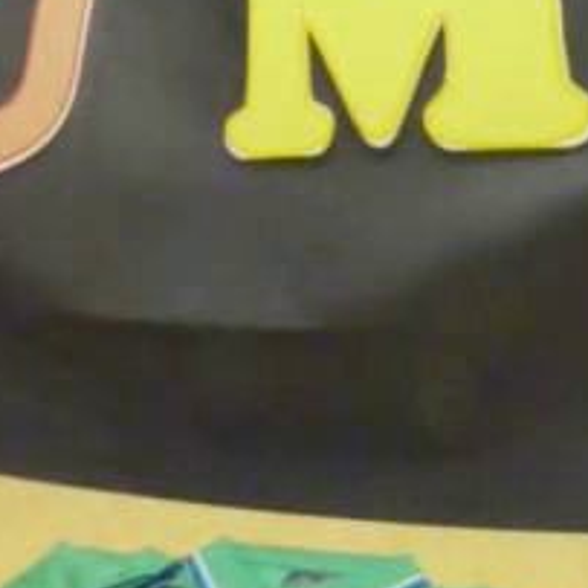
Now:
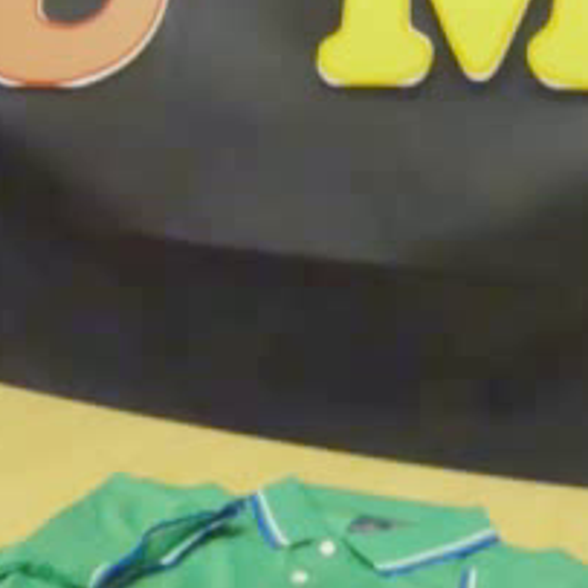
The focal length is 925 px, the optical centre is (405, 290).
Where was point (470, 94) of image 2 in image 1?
[372, 160]
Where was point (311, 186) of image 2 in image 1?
[226, 258]
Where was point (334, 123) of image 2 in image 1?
[244, 194]
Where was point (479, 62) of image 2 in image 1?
[378, 129]
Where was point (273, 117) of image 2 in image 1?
[186, 192]
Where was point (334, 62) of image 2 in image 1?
[241, 136]
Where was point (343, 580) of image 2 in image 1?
out of view
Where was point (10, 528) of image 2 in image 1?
out of view
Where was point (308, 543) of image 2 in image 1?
out of view
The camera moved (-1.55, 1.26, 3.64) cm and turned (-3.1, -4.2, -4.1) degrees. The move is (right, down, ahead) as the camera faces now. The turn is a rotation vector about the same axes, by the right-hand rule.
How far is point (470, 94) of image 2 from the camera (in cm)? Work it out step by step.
Match in image 1: (372, 160)
Lens distortion: too large to triangulate
Depth by eye ≈ 75.9 cm
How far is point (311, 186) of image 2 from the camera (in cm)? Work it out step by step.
Match in image 1: (226, 258)
Lens distortion: too large to triangulate
Depth by eye ≈ 81.5 cm
